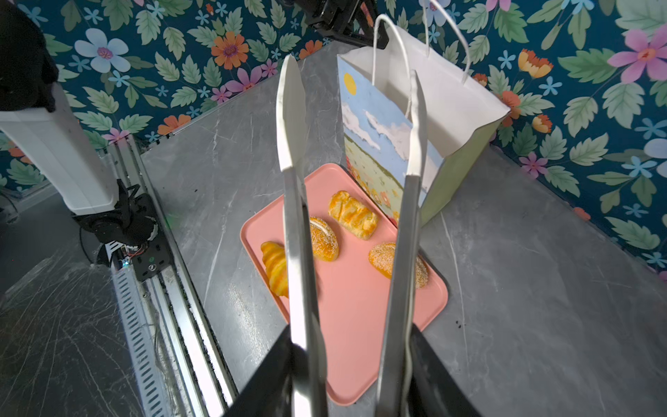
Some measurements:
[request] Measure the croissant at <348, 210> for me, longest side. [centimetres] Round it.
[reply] ~11cm
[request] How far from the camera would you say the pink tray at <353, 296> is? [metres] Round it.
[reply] ~0.45m
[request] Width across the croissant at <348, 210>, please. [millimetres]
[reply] ~60mm
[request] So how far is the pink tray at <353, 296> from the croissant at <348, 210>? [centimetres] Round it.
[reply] ~16cm
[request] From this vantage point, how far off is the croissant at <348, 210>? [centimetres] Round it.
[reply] ~48cm
